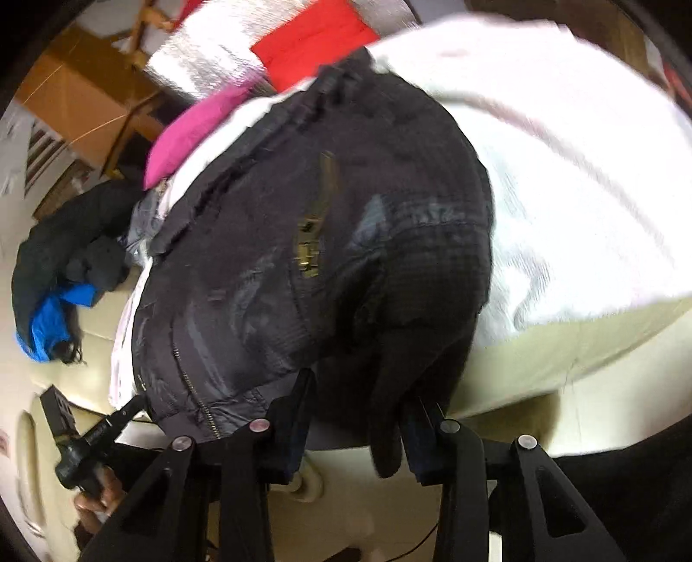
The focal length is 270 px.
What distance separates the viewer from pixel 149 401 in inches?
9.35

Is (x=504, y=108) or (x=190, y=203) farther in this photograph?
(x=190, y=203)

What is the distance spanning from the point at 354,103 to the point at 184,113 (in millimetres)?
827

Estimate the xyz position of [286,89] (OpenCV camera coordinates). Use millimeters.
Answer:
(-203, -687, 629)

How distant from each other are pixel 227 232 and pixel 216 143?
0.611 metres

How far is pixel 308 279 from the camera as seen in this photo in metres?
0.123

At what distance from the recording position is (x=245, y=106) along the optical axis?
0.598m

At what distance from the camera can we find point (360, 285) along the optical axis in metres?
0.112

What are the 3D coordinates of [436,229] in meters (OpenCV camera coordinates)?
(0.033, -0.028, 0.094)

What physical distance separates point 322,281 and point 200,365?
5.16 inches

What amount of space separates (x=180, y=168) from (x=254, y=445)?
3.094ft

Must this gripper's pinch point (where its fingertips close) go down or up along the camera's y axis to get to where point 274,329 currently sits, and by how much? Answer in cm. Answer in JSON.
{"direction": "up", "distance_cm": 2.3}

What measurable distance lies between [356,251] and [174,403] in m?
0.238

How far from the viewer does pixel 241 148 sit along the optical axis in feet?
0.921

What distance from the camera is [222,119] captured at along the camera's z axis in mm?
583

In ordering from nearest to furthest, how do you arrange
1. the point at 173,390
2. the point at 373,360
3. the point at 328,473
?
the point at 373,360 → the point at 173,390 → the point at 328,473

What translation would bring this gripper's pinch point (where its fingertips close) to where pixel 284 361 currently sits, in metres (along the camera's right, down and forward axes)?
(-0.036, -0.005, 0.008)

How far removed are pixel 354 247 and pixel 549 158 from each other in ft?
0.444

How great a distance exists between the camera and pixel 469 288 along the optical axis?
9.3 cm

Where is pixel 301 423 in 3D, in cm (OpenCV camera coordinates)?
(-1.7, 4.2, 8.7)

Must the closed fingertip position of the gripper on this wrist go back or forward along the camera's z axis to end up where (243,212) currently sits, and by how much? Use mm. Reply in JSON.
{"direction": "forward", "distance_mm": 88}

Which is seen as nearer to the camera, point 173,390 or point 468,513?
point 468,513

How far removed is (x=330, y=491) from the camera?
1.632ft

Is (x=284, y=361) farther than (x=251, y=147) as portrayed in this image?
No

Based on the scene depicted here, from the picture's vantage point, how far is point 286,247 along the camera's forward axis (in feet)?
0.466

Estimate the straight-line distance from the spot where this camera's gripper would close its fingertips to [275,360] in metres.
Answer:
0.044

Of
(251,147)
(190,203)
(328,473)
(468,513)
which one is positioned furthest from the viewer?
(328,473)
